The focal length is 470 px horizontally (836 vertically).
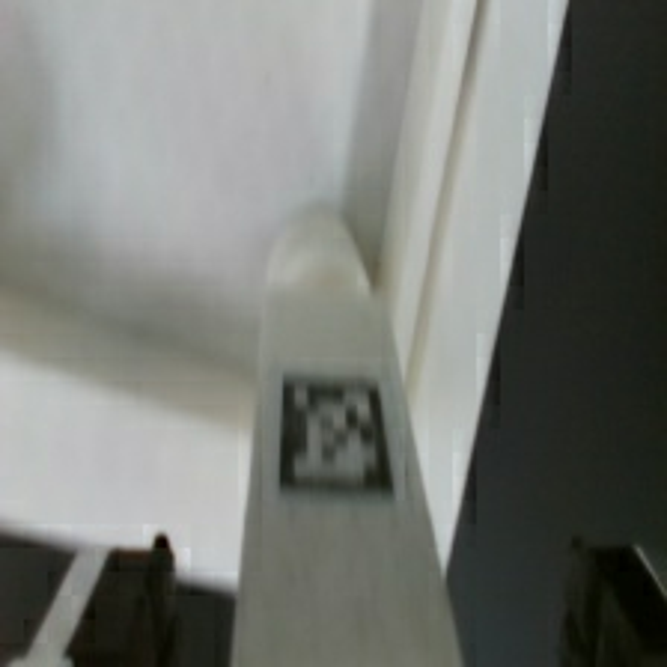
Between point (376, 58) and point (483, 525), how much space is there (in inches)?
4.25

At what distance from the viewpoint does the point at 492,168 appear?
5.07 inches

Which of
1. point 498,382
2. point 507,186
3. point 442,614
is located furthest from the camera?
point 498,382

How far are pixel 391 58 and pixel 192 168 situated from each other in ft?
0.211

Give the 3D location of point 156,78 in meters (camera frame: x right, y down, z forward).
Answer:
(-0.053, -0.041, 0.138)

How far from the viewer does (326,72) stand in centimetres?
14.4

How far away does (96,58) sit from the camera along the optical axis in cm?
13.5

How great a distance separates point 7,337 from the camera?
5.13 inches

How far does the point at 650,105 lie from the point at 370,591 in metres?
0.151

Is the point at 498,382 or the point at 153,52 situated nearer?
the point at 153,52

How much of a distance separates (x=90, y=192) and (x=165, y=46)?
0.110ft

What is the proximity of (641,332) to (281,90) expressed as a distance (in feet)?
0.466

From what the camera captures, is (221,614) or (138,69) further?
(221,614)

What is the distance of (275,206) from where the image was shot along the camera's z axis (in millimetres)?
150

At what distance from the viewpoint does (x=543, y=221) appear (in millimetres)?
164

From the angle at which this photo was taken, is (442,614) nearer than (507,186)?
Yes

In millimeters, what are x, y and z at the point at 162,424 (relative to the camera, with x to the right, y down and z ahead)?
(-49, 15, 131)

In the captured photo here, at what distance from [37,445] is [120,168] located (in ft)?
0.163

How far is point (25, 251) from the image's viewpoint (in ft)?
0.467

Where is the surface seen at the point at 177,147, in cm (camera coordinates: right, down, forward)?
(-4.9, -3.1, 14.3)

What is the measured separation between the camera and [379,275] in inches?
6.08

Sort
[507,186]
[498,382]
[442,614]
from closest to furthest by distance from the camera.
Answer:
[442,614] → [507,186] → [498,382]

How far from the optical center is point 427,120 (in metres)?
0.129
